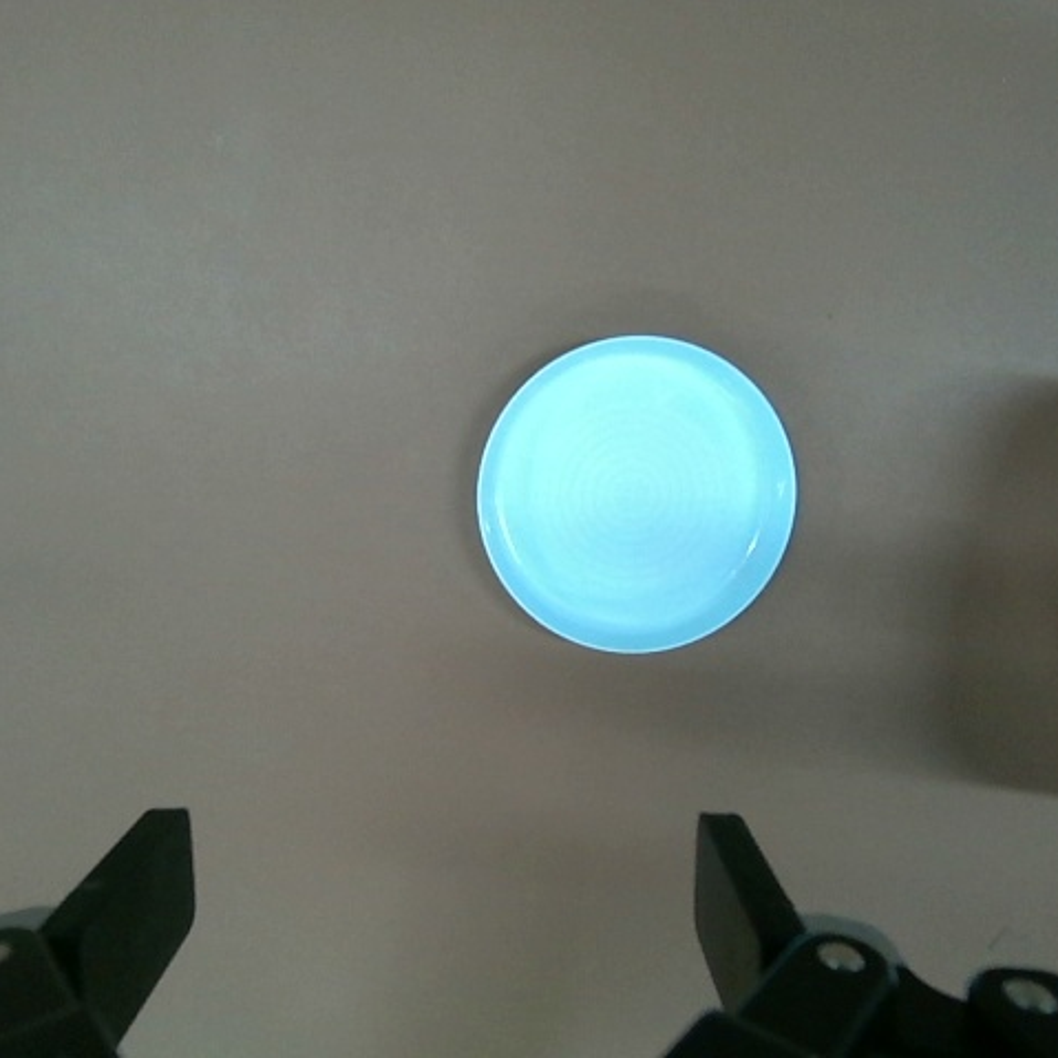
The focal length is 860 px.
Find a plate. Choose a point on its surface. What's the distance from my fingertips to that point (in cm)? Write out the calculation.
Where the fingertips would meet: at (443, 861), depth: about 16.4 cm
Plate: at (635, 489), depth: about 51.0 cm
Forward = object depth - fingertip depth = 51.0 - 16.4 = 34.6 cm
Right of the fingertips: about 9.2 cm
Down from the fingertips: about -9.1 cm
Straight-line distance = sqrt(forward^2 + right^2 + down^2) = sqrt(34.6^2 + 9.2^2 + (-9.1)^2) = 36.9 cm
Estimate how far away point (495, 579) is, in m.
0.524
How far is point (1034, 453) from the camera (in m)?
0.514
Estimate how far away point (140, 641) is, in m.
0.529
